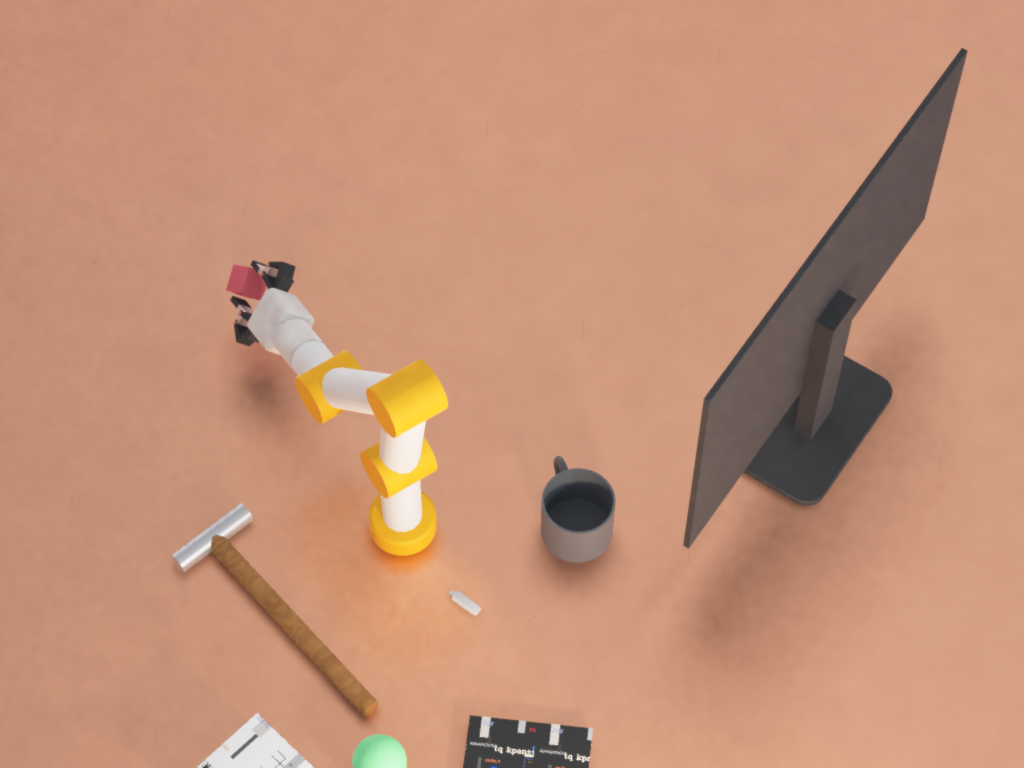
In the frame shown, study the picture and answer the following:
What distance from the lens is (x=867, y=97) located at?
358.2 centimetres

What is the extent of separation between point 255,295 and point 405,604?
45.0 cm

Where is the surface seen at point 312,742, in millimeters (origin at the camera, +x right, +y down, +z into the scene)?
(-240, 432, 3093)

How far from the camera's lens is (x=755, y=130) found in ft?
11.65

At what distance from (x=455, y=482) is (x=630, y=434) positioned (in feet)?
0.77

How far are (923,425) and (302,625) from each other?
0.84 m

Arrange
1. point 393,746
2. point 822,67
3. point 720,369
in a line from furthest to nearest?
point 822,67 > point 720,369 > point 393,746

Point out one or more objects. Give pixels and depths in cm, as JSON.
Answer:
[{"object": "hammer", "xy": [271, 601], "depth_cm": 315.9}, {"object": "mug", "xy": [577, 513], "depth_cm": 324.7}]

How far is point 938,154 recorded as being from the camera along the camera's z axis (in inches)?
126.39

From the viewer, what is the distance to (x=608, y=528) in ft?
10.43

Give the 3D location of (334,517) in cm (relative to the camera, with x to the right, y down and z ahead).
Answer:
(-22.4, 16.9, 324.6)

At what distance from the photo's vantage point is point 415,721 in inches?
122.34

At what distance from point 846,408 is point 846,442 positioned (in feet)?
0.17

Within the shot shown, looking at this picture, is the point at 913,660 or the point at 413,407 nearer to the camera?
the point at 413,407

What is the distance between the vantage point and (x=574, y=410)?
3327mm

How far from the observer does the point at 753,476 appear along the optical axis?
327.2 centimetres

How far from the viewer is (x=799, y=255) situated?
11.316ft

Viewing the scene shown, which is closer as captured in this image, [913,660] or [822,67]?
[913,660]
